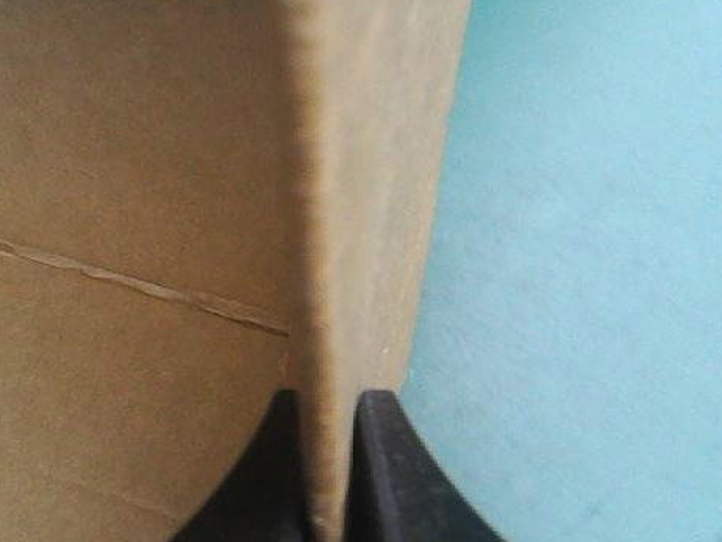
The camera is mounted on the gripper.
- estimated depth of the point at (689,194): 27 cm
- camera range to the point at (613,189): 27 cm
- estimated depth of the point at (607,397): 25 cm
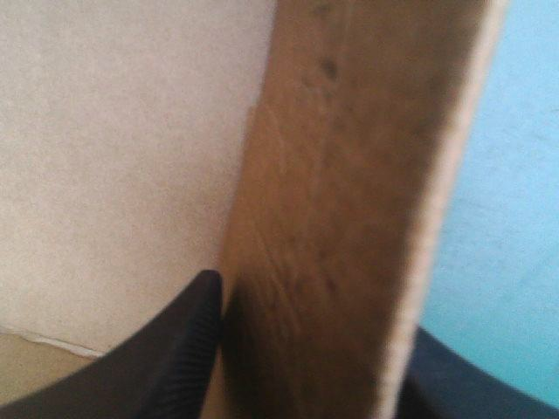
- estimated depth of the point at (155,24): 14 cm
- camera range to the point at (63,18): 14 cm
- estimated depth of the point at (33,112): 15 cm
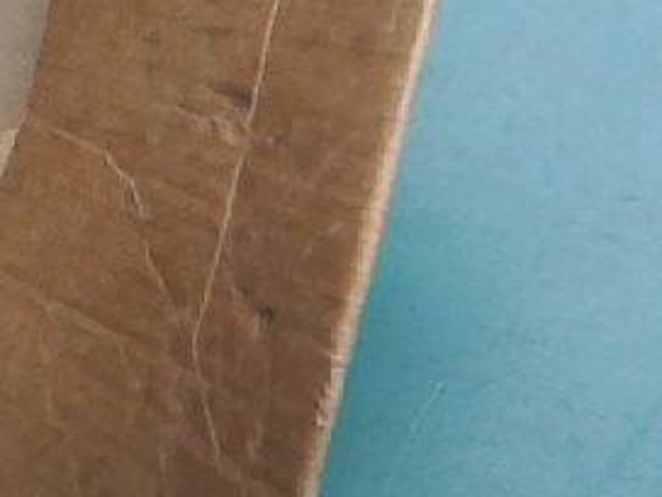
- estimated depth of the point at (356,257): 15 cm
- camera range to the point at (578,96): 27 cm
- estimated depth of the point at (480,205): 27 cm
